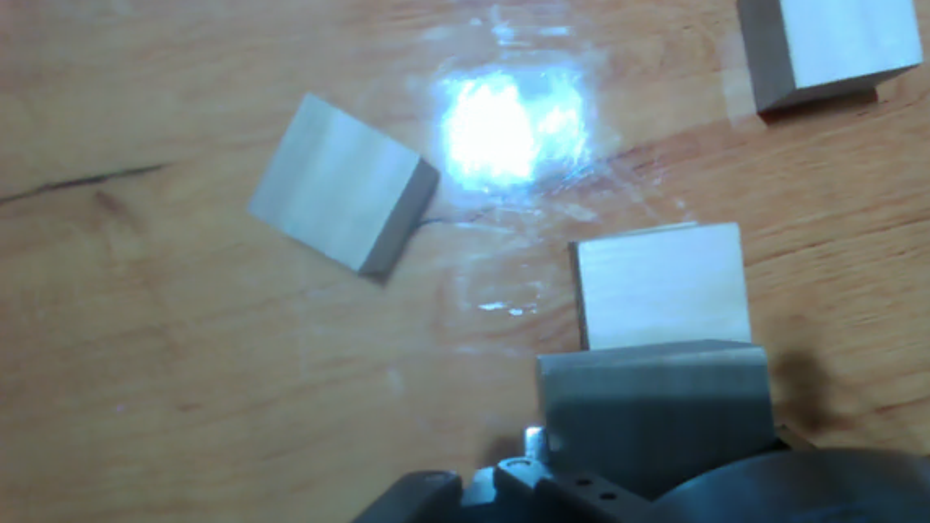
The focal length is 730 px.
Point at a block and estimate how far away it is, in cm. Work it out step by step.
Position in the image: (345, 192)
Edge pixels: (276, 152), (413, 227)
Size in the image = √((413 - 276)² + (227 - 152)²) = 156 px
Actual size ≈ 7.7 cm
Depth = focal length × actual size / size in the image = 730 × 7.7 / 156 = 36.0 cm
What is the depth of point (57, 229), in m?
0.392
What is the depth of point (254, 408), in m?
0.395
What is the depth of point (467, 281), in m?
0.392
